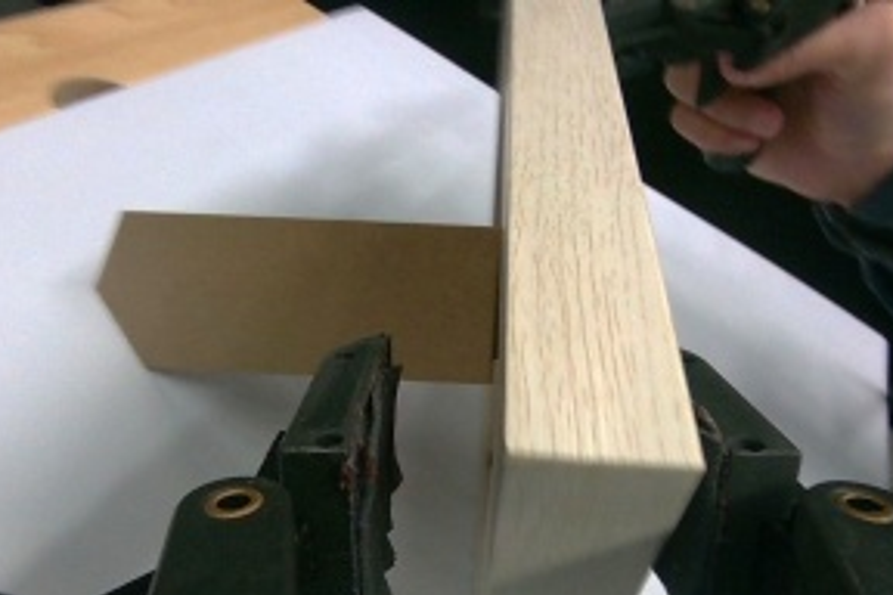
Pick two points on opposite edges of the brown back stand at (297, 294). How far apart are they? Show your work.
Actual size ≈ 5.6 cm
Opposite edges: (294, 374), (300, 220)
Apparent size = sqrt((300 - 294)^2 + (374 - 220)^2) = 154 px
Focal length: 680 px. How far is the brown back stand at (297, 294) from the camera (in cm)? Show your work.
Depth = focal length * actual size / apparent size = 680 * 5.6 / 154 = 24.7 cm
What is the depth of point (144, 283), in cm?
24.8
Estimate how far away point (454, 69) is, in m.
0.54
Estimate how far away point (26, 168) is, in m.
0.31
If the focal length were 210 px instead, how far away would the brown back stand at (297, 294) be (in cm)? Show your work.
Depth = focal length * actual size / apparent size = 210 * 5.6 / 154 = 7.6 cm
